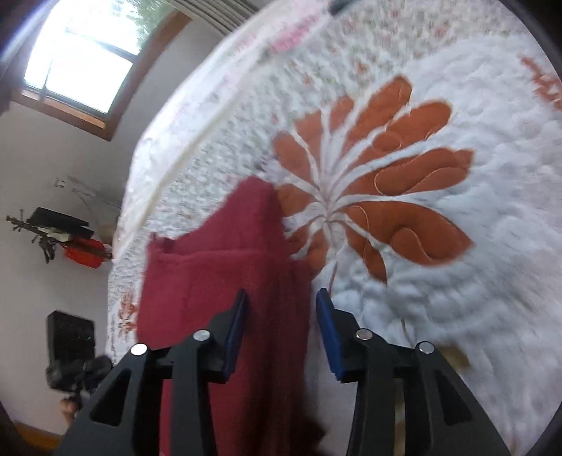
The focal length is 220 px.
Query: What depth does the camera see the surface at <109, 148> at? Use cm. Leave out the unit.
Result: 152
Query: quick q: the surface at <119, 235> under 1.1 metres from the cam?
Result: yes
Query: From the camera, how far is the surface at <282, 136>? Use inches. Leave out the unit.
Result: 8
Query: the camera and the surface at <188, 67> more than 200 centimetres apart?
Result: no
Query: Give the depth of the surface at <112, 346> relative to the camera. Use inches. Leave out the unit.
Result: 20
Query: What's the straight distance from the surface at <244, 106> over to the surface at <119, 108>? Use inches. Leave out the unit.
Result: 75
